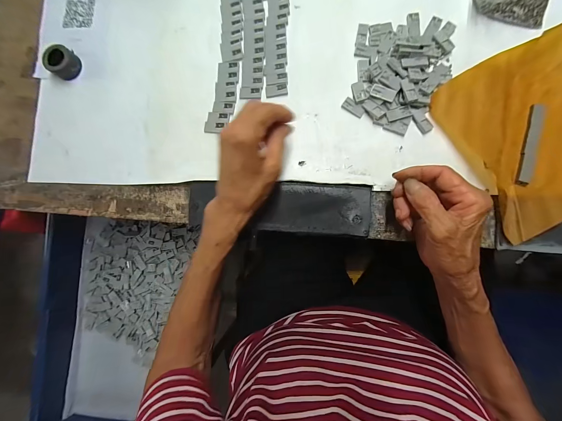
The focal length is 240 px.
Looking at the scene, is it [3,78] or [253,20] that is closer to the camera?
[253,20]

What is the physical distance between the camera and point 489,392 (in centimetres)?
25.8

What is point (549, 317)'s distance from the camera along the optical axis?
790 mm

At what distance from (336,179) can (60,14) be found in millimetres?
455

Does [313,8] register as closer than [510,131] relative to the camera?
No

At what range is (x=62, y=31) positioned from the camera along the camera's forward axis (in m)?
0.342

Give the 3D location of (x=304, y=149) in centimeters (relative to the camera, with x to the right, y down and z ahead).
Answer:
(2.9, -7.6, 30.0)

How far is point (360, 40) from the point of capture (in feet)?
1.006

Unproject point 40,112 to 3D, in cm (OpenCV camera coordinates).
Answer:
(-33.5, -13.7, 33.9)

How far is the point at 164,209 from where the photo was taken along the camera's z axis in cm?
31.0

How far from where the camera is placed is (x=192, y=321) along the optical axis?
25.0 centimetres

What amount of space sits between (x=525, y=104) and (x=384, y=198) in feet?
0.650

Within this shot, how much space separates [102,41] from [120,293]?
418mm

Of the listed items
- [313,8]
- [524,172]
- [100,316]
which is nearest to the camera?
[524,172]

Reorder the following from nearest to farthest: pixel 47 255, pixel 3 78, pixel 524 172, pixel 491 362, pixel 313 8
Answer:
pixel 491 362 < pixel 524 172 < pixel 313 8 < pixel 3 78 < pixel 47 255

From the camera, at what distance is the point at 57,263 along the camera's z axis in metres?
0.448

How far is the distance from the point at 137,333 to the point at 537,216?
2.098ft

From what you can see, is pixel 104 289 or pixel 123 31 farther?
pixel 104 289

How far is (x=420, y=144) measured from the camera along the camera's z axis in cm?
28.5

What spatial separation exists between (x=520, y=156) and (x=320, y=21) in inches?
11.47

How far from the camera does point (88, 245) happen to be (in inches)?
19.58

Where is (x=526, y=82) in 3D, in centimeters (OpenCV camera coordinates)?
(28.9, -15.1, 28.7)

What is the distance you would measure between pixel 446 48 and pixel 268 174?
10.85 inches
